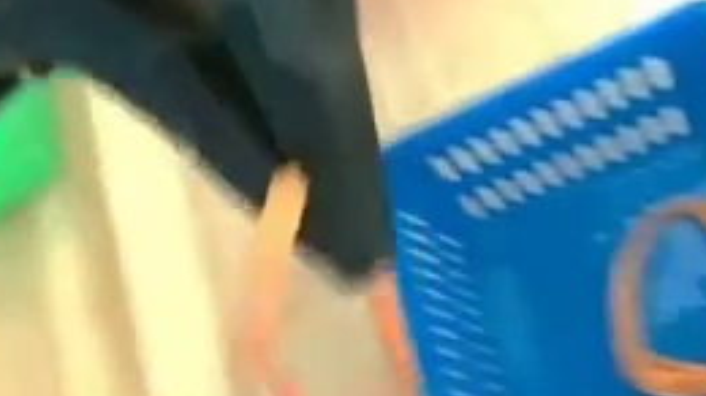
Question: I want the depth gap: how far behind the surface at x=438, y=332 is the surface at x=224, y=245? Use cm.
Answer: 11.0 cm.

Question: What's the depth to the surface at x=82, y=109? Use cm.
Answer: 45.9 cm.

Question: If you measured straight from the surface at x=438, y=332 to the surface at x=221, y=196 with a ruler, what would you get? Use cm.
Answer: 15.4 cm.

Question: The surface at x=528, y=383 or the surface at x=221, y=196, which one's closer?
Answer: The surface at x=528, y=383.

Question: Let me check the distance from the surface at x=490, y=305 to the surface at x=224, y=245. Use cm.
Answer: 12.6 cm.

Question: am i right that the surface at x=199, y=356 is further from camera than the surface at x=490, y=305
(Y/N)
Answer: Y.

